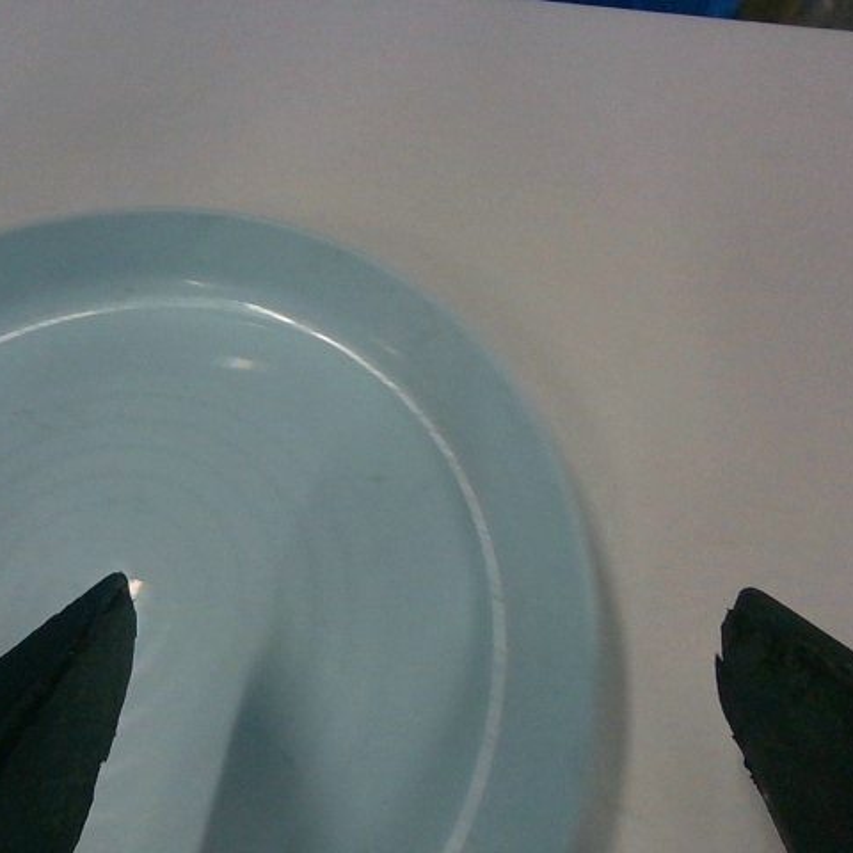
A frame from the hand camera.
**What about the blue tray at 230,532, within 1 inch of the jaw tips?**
Nope.

